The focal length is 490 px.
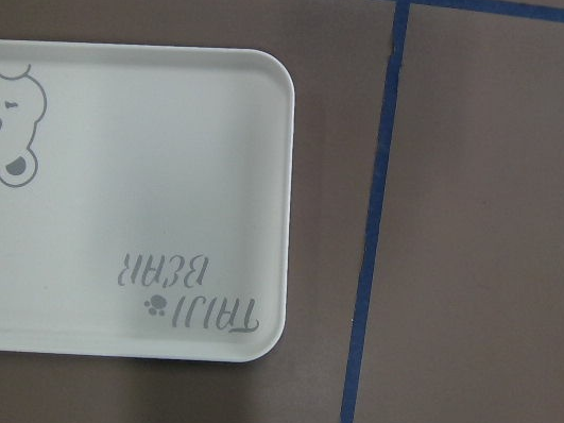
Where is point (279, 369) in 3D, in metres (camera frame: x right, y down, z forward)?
(-0.001, 0.116, 0.367)

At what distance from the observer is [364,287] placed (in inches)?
14.21

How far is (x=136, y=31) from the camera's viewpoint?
0.36 metres

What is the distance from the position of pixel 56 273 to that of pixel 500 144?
340 mm

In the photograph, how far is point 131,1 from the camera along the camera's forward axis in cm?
36.2

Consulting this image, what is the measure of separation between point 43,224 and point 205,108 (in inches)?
5.79

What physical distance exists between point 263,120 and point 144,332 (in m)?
0.18

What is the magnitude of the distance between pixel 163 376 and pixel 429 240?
221 millimetres

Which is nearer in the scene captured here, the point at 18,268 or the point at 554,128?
the point at 554,128

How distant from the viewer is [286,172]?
0.36 m

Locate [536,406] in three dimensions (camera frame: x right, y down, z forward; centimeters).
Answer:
(18.9, 14.4, 35.8)

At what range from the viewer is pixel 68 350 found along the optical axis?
14.51 inches

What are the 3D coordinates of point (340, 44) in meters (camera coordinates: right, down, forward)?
(0.043, -0.122, 0.355)

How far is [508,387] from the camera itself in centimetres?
35.8

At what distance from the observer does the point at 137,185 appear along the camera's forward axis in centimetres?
36.6

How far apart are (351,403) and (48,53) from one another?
339 mm

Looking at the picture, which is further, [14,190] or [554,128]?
[14,190]

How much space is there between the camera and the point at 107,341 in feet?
1.21

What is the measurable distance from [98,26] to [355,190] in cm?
22.4

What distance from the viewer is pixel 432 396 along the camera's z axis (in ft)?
1.19
